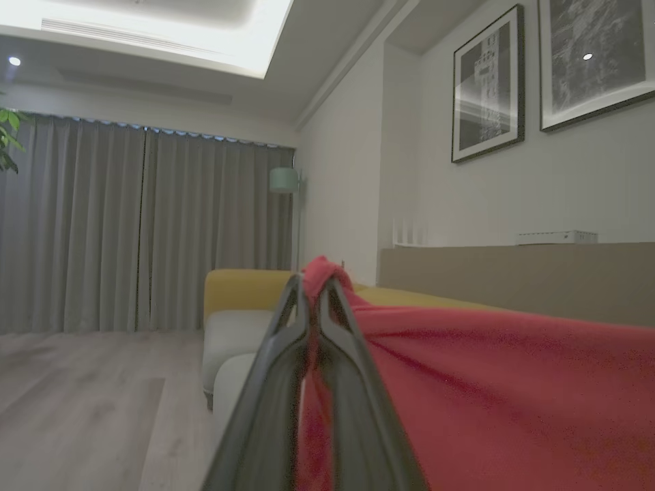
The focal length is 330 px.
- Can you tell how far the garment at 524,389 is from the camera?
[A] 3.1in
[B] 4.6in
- [B]
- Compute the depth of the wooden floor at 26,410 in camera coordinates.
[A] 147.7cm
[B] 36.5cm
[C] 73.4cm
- [A]
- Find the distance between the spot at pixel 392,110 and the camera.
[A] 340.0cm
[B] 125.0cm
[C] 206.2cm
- [C]
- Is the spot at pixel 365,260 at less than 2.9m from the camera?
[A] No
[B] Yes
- [B]
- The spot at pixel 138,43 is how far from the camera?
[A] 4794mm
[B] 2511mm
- [B]
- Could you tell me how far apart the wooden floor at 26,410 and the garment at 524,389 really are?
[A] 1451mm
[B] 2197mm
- [B]
